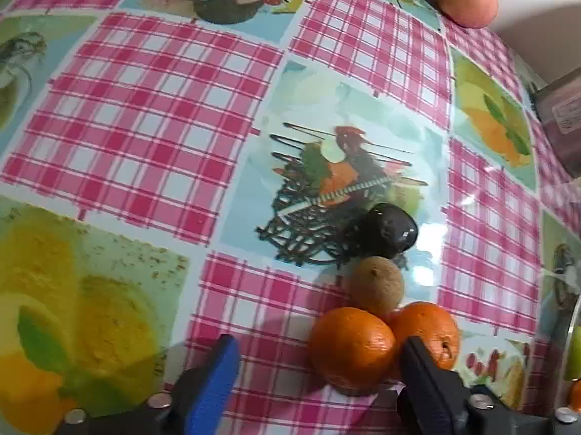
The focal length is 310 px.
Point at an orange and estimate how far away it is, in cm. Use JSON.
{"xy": [353, 347], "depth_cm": 10.9}
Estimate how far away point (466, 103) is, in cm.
20.7
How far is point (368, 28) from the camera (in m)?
0.181
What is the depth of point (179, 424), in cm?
6.6
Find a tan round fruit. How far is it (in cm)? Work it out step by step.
Pixel: (377, 285)
Edge pixels: (347, 275), (403, 295)
Apparent size = √((403 - 347)² + (295 - 275)²) = 59 px
True size ≈ 2.6 cm
Depth = focal length × true size / apparent size = 310 × 2.6 / 59 = 13.7 cm
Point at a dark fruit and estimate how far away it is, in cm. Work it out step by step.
Pixel: (385, 231)
Edge pixels: (365, 253), (406, 213)
Apparent size = √((406 - 365)² + (253 - 213)²) = 57 px
True size ≈ 2.7 cm
Depth = focal length × true size / apparent size = 310 × 2.7 / 57 = 14.7 cm
